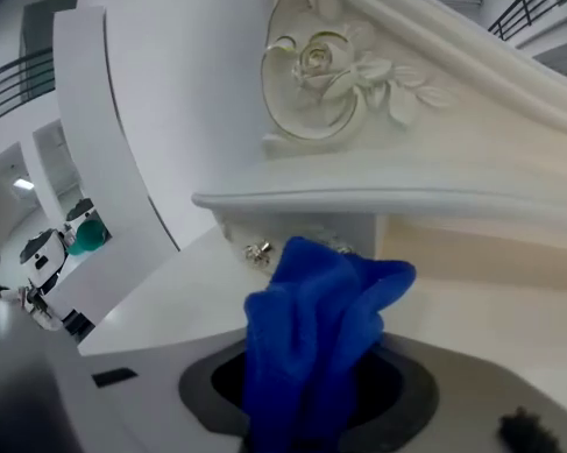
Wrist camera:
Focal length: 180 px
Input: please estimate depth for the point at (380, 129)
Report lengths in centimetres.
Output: 15.1
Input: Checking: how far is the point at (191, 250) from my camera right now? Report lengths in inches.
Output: 10.9
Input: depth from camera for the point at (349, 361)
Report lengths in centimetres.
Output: 6.1
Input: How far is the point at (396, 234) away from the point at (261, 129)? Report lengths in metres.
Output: 0.255
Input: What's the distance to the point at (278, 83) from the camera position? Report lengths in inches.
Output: 7.0
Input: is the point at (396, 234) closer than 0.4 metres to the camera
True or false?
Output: True.
